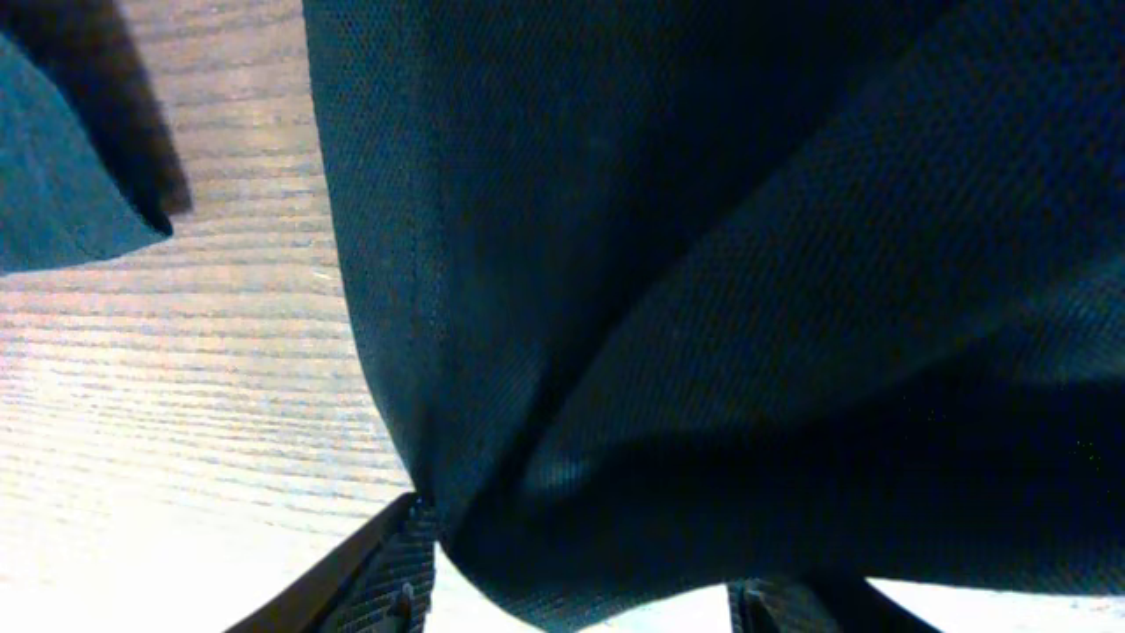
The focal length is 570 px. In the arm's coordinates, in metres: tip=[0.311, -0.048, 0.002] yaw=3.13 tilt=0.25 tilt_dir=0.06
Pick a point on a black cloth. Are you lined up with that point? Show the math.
Black cloth: at (732, 222)
Going straight down, the gripper lands at: (561, 519)
Gap right in the picture ≈ 0.021 m
Gap up in the picture ≈ 0.051 m
Picture right, in the arm's axes = (cos(yaw), sin(yaw)) = (cos(3.13), sin(3.13)) = (-1.000, 0.012)
Picture up, in the arm's axes = (-sin(yaw), cos(yaw)) = (-0.012, -1.000)
Move = gap right × picture right + gap up × picture up = 0.021 × (-1.000, 0.012) + 0.051 × (-0.012, -1.000) = (-0.022, -0.051) m
New position = tip + move = (0.311, -0.048) + (-0.022, -0.051) = (0.289, -0.099) m
Distance to move = √((-0.022)² + (-0.051)²) = 0.056 m
Lined up (within 0.02 m)? 0.056 ≥ 0.02, so no
